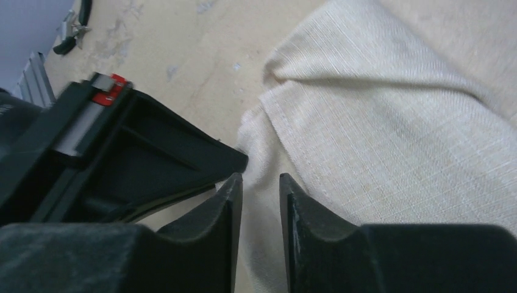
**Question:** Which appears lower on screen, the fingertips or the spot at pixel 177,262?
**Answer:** the spot at pixel 177,262

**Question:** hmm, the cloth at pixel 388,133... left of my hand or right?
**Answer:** right

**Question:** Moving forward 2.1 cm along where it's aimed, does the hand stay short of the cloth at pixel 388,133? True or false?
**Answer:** false

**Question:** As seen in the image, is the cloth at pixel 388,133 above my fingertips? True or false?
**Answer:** true

